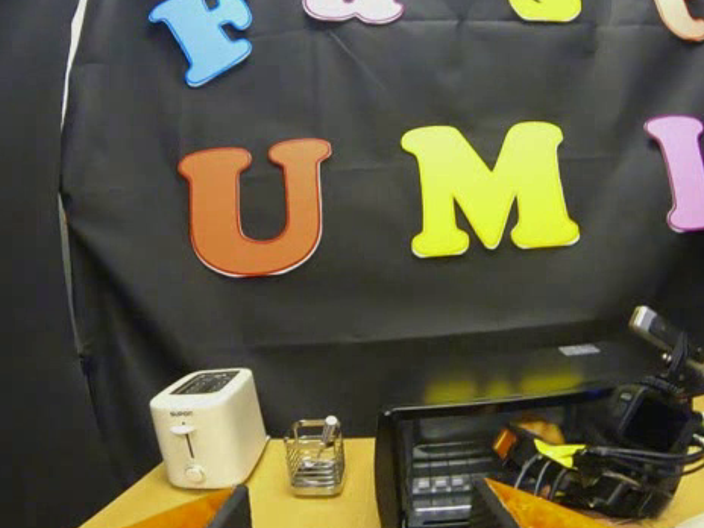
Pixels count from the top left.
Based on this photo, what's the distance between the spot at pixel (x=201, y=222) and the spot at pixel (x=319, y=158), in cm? 27.8
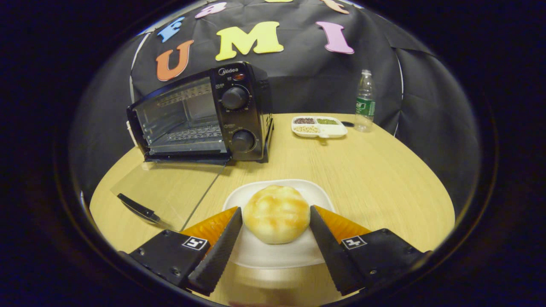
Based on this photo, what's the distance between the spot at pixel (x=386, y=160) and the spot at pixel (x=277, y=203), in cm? 28.4
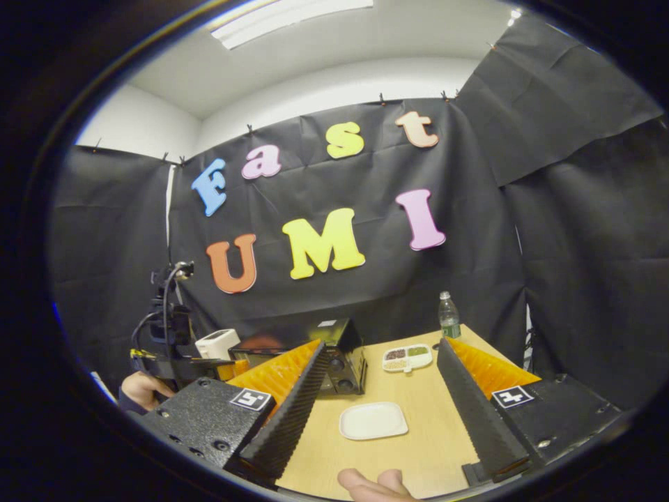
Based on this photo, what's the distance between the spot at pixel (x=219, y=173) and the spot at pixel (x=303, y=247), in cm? 75.4
